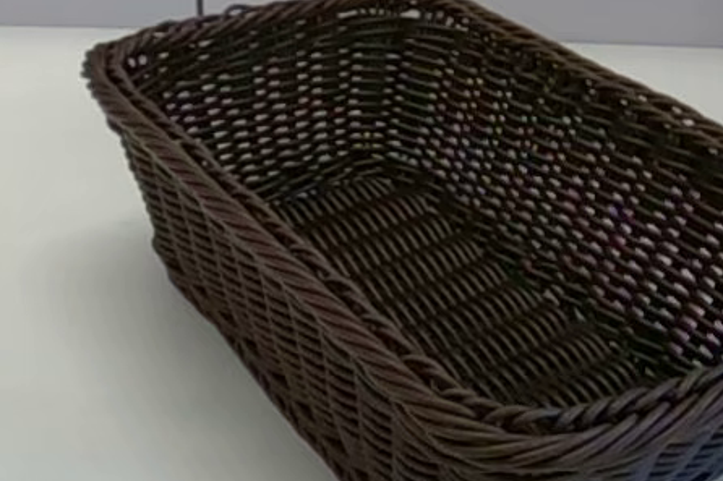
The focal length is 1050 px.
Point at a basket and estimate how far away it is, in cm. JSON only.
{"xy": [477, 242], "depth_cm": 46.9}
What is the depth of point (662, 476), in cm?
32.0
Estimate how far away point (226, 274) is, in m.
0.39
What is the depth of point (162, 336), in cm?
43.0
